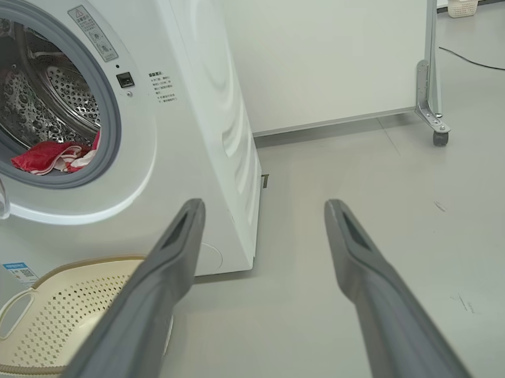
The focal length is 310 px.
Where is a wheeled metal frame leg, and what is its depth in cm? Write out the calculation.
Pixel: (425, 113)
Edge pixels: (416, 69), (440, 145)
Size in pixels = √((440 - 416)² + (145 - 69)²) = 80 px
Physical size ≈ 25.1 cm
Distance = focal length × physical size / size in pixels = 310 × 25.1 / 80 = 97.3 cm
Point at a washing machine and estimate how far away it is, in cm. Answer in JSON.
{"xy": [68, 45], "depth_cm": 41.5}
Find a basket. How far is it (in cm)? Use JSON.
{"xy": [461, 8], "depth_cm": 215.8}
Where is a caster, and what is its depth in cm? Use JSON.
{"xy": [439, 137], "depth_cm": 90.5}
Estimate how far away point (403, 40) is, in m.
0.896
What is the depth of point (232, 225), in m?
0.571
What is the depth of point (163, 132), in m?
0.469
